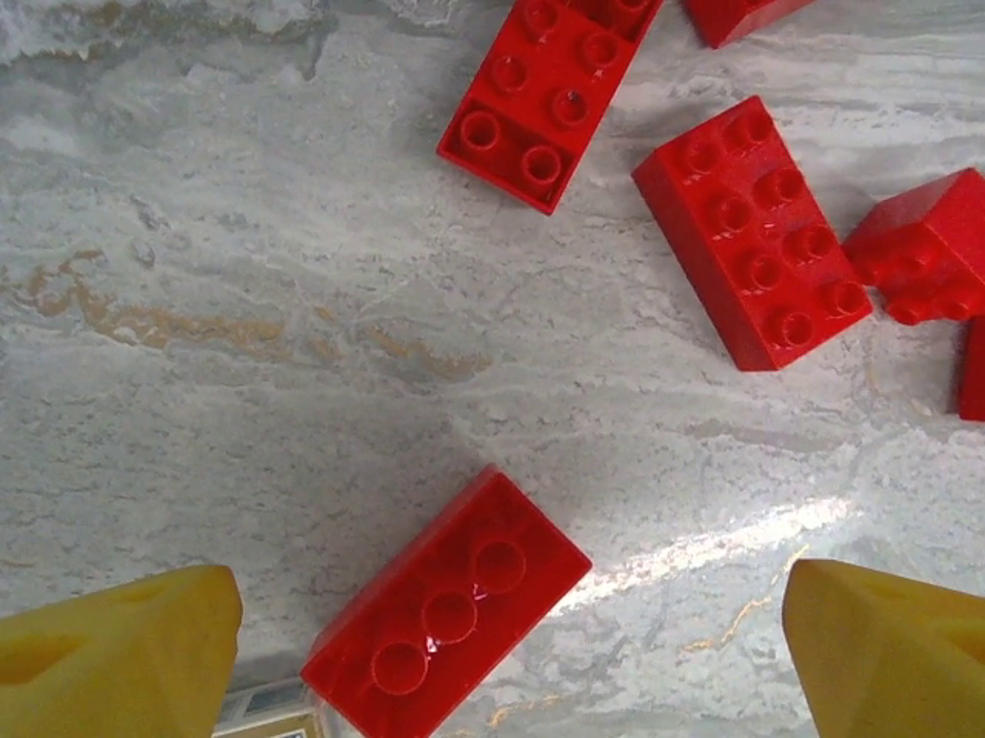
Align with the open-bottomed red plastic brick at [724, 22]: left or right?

right

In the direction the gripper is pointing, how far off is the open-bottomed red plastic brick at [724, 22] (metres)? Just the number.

0.113

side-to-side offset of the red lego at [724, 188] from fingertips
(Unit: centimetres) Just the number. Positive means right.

+5.4

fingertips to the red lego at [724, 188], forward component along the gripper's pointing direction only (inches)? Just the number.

3.4

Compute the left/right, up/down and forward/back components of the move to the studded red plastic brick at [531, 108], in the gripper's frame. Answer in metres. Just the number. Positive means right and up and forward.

+0.005, +0.066, +0.089

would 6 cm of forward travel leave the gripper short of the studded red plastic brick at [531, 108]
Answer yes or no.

Yes

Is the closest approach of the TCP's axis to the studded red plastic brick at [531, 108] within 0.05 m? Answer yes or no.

No

